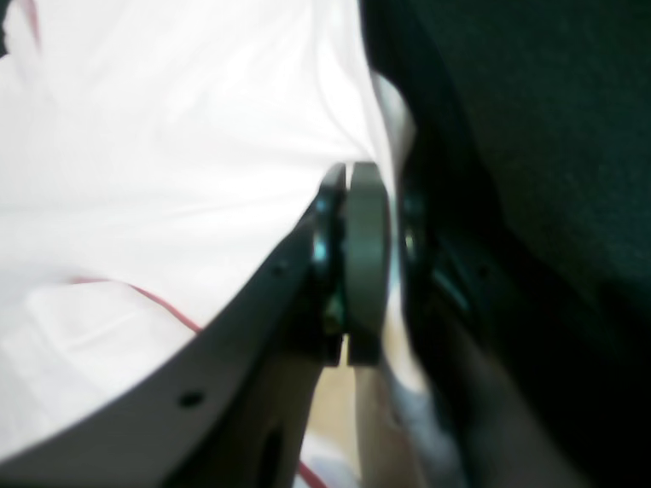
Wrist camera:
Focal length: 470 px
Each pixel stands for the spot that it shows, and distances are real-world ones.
Measured point to point, the point at x=508, y=101 and the point at x=321, y=241 are 81 mm apart.
The point at x=159, y=275 is at a depth of 193 mm.
From the look of it, the point at x=496, y=36 is 134 mm from the camera.
Measured point to point, the point at x=187, y=307 and the point at x=496, y=36 are 143 mm apart.
